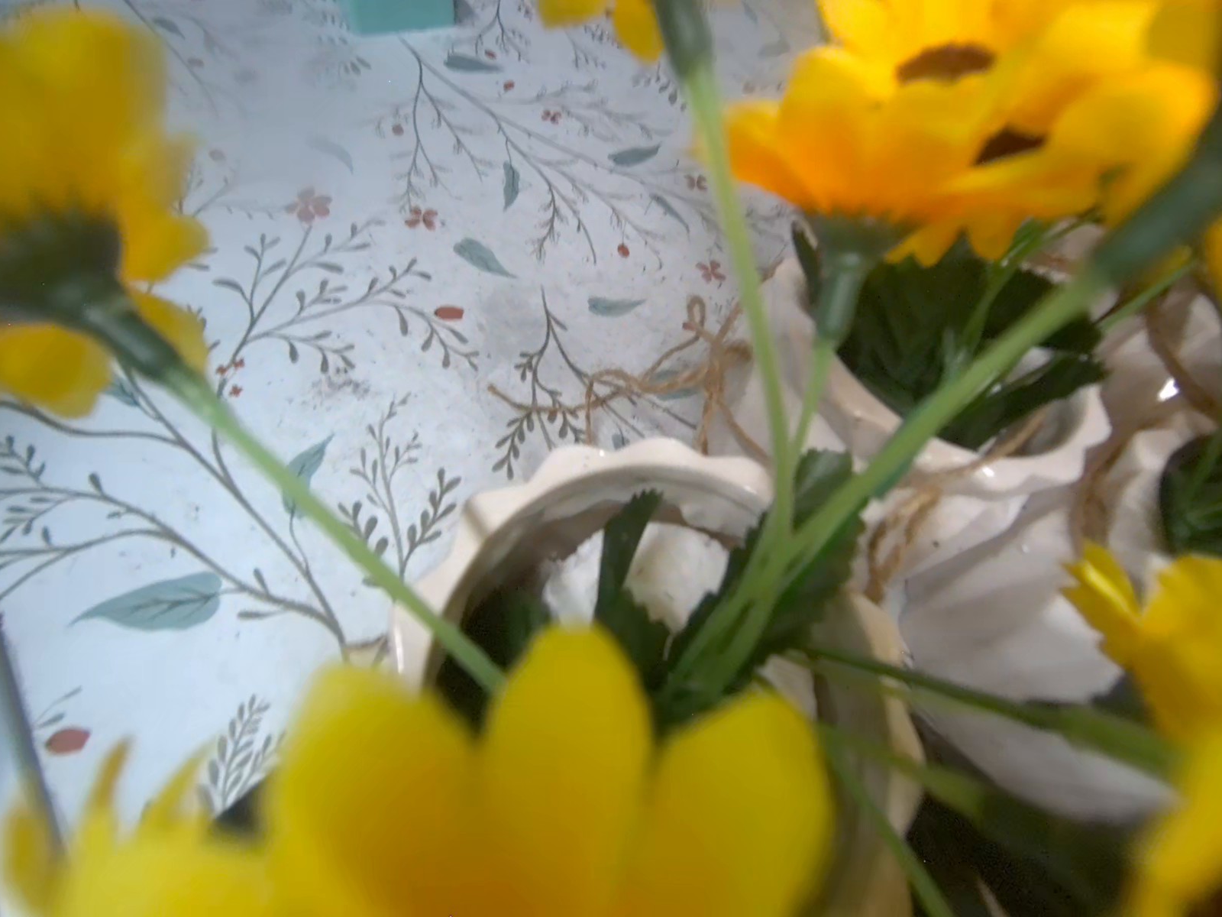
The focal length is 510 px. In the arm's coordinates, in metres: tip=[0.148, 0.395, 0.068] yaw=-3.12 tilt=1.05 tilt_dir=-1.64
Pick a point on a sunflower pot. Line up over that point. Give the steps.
Sunflower pot: at (984, 498)
Going straight down, the gripper lands at: (604, 766)
Offset right in the image ≈ 0.077 m
Offset up in the image ≈ 0.045 m
Image right, in the arm's axes = (cos(yaw), sin(yaw)) = (cos(-3.12), sin(-3.12)) = (-1.000, -0.022)
Image up, in the arm's axes = (-sin(yaw), cos(yaw)) = (0.022, -1.000)
Move = offset right * image right + offset up * image up = 0.077 * (-1.000, -0.022) + 0.045 * (0.022, -1.000) = (-0.076, -0.047) m
Goal = tip + move = (0.148, 0.395) + (-0.076, -0.047) = (0.072, 0.348) m
Length of the move = sqrt((-0.076)^2 + (-0.047)^2) = 0.089 m
Lined up to begin with (within 0.02 m)? 0.089 >= 0.02, so no
